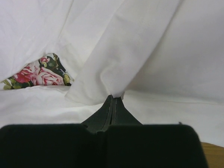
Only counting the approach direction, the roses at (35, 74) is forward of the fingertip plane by 7 cm.
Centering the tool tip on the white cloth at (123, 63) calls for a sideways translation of 1 cm right.
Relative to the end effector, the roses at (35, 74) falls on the left.
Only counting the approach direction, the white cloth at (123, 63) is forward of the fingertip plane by 3 cm.
